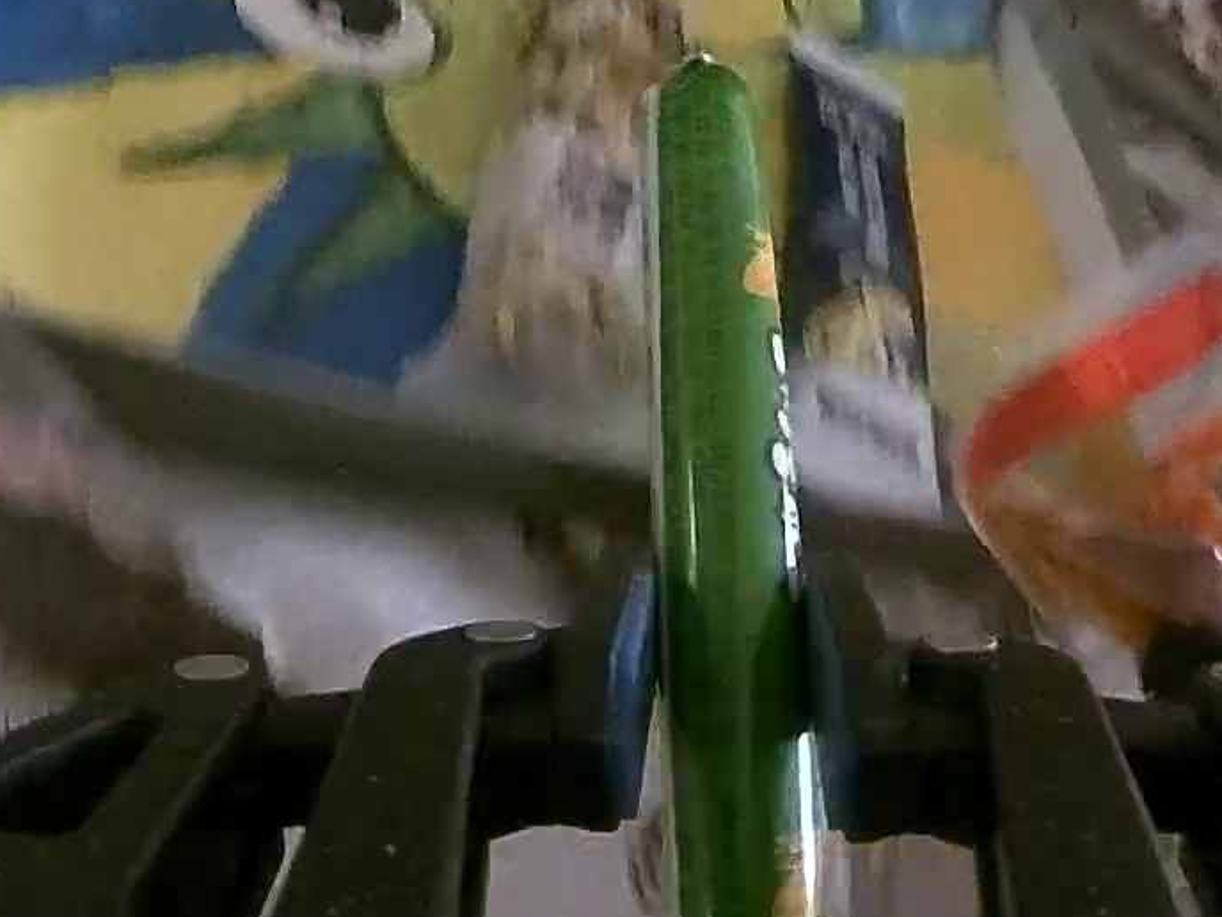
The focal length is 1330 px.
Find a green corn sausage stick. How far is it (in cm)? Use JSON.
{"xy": [732, 613], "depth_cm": 13.1}
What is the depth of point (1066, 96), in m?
0.441
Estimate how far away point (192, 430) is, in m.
0.210
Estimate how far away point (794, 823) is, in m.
0.122
